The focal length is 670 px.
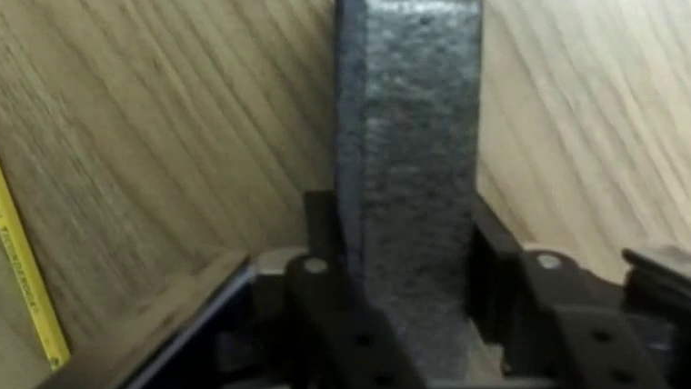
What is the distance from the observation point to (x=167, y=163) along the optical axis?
0.206m

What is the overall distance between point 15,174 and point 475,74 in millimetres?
150

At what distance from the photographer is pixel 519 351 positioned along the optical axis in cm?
10.5

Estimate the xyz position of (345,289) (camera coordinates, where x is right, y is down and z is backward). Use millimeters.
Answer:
(0, 17, -120)

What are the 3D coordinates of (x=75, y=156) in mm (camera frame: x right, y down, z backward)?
(-86, -12, -206)

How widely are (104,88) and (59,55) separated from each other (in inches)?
0.66

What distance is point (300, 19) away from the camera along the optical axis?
19.3 centimetres

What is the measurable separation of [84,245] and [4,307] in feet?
0.127

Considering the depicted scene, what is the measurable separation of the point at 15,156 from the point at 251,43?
8.6 cm

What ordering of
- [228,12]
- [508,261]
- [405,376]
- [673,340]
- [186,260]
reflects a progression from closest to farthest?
[405,376] → [673,340] → [508,261] → [228,12] → [186,260]

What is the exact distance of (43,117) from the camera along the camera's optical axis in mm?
203

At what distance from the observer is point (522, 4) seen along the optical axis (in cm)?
19.3

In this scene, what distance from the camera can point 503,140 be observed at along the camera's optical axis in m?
0.204

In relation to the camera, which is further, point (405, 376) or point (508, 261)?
point (508, 261)

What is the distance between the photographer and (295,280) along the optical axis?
0.122m

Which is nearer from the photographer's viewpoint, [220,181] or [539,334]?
[539,334]

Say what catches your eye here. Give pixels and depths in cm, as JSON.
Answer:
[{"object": "grey block", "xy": [419, 85], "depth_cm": 14.5}]

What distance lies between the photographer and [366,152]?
0.146 meters
